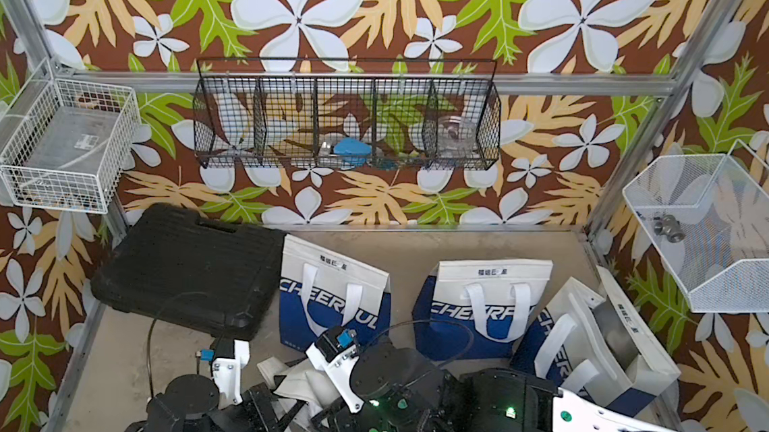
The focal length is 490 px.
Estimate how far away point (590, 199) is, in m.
1.205
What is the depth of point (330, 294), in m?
0.875
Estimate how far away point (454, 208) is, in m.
1.229
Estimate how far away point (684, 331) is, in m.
0.954
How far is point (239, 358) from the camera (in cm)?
64.6
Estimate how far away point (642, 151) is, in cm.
106.0
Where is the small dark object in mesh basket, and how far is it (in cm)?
(668, 226), 86.2 cm
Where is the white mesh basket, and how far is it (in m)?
(695, 209), 0.906 m
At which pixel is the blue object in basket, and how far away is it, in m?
(353, 150), 0.964 m
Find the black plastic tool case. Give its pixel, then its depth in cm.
(202, 273), 104.8 cm
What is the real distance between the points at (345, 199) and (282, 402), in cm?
67.7
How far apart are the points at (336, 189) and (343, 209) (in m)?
0.071
